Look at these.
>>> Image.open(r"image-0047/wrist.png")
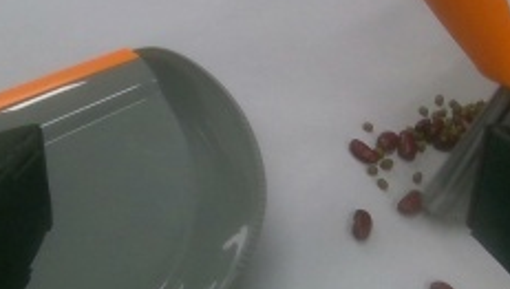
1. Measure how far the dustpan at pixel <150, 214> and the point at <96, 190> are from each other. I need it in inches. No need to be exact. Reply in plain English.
The segment joining the dustpan at pixel <150, 214> and the point at <96, 190> has a length of 1 inch.
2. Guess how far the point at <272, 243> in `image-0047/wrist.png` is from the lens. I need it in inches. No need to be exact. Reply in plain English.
The distance between the lens and the point at <272, 243> in `image-0047/wrist.png` is 8 inches.
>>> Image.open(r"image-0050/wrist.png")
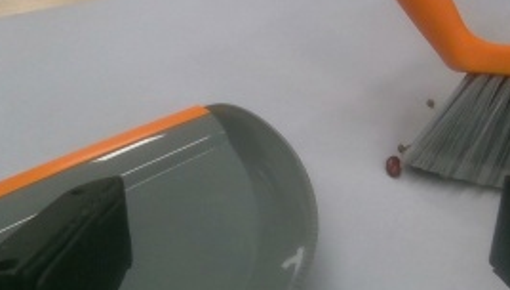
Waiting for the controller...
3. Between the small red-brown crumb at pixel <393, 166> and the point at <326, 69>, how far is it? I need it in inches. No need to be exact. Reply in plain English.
The small red-brown crumb at pixel <393, 166> lies at a distance from the point at <326, 69> of about 4 inches.
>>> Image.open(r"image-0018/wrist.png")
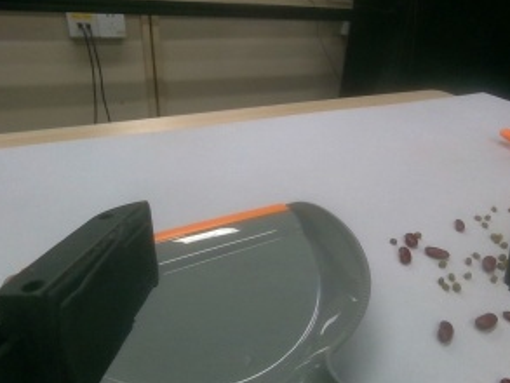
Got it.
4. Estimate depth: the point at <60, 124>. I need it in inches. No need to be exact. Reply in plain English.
The point at <60, 124> lies at roughly 53 inches from the camera.
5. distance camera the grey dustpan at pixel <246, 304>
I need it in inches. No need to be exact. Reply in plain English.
The depth of the grey dustpan at pixel <246, 304> is 8 inches.
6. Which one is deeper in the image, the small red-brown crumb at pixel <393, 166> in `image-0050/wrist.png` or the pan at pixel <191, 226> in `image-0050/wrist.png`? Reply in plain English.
Of the pan at pixel <191, 226> in `image-0050/wrist.png` and the small red-brown crumb at pixel <393, 166> in `image-0050/wrist.png`, the one with the larger depth is the small red-brown crumb.
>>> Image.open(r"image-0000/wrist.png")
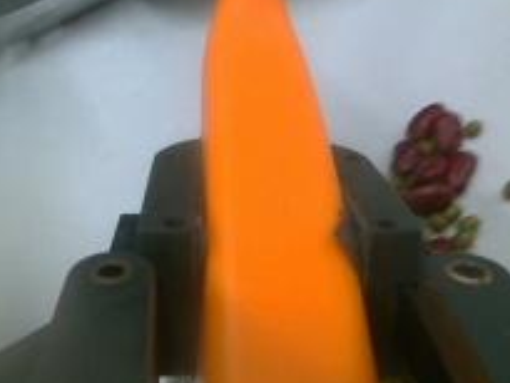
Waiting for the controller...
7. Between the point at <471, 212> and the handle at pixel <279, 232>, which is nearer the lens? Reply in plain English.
Measured from the camera, the closer of the handle at pixel <279, 232> and the point at <471, 212> is the handle at pixel <279, 232>.
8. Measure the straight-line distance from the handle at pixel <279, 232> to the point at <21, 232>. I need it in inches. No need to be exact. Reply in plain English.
distance from the handle at pixel <279, 232> to the point at <21, 232> is roughly 6 inches
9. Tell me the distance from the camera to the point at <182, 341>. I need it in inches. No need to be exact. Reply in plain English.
From the lens, the point at <182, 341> is about 3 inches away.
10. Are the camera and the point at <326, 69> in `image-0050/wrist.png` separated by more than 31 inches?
No
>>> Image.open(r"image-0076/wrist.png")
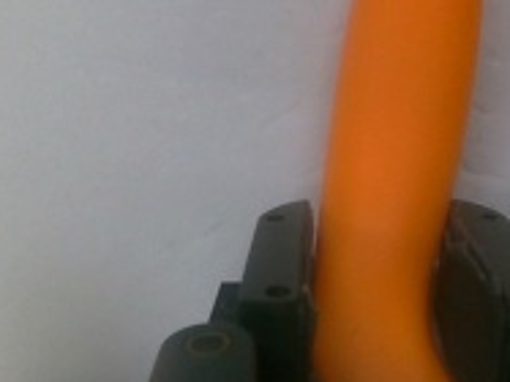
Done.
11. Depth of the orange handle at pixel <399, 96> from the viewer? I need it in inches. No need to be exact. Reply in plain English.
The depth of the orange handle at pixel <399, 96> is 3 inches.
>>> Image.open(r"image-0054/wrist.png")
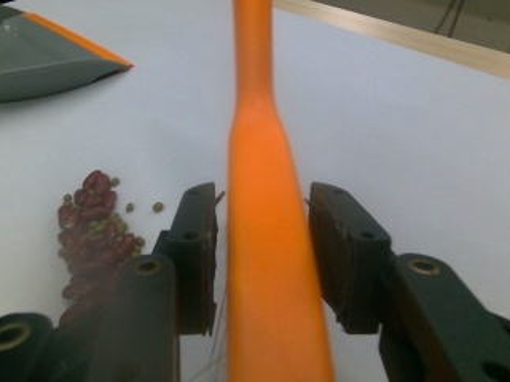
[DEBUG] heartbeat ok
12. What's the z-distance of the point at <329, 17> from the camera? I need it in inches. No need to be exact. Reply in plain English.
From where the picture was taken, the point at <329, 17> is about 16 inches away.
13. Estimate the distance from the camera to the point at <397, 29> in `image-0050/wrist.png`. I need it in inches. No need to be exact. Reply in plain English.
In camera coordinates, the point at <397, 29> in `image-0050/wrist.png` has a depth of 15 inches.
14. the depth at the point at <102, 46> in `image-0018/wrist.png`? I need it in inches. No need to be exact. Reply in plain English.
Seen from the camera, the point at <102, 46> in `image-0018/wrist.png` lies at a depth of 51 inches.
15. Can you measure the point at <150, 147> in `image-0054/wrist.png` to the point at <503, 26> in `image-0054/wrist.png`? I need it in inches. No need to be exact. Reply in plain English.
The straight-line distance between the point at <150, 147> in `image-0054/wrist.png` and the point at <503, 26> in `image-0054/wrist.png` is 53 inches.
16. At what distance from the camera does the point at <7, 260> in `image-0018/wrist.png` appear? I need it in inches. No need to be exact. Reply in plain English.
Along the camera's viewing axis, the point at <7, 260> in `image-0018/wrist.png` is 9 inches out.
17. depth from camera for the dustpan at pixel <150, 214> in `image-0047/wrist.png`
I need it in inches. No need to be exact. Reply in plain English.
From where the picture was taken, the dustpan at pixel <150, 214> in `image-0047/wrist.png` is about 7 inches away.
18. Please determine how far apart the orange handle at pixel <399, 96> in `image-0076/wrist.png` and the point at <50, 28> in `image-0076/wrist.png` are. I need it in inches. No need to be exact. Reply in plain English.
The straight-line distance between the orange handle at pixel <399, 96> in `image-0076/wrist.png` and the point at <50, 28> in `image-0076/wrist.png` is 4 inches.
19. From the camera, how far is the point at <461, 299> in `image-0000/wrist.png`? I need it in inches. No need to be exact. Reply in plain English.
The camera sees the point at <461, 299> in `image-0000/wrist.png` at a depth of 3 inches.
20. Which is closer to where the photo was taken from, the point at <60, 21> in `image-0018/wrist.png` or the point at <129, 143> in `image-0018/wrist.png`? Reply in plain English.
Of the two, the point at <60, 21> in `image-0018/wrist.png` and the point at <129, 143> in `image-0018/wrist.png`, the one nearest the camera is the point at <129, 143> in `image-0018/wrist.png`.
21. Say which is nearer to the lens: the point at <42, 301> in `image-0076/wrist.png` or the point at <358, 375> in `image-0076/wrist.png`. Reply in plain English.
Out of the point at <42, 301> in `image-0076/wrist.png` and the point at <358, 375> in `image-0076/wrist.png`, closest to the camera is the point at <358, 375> in `image-0076/wrist.png`.
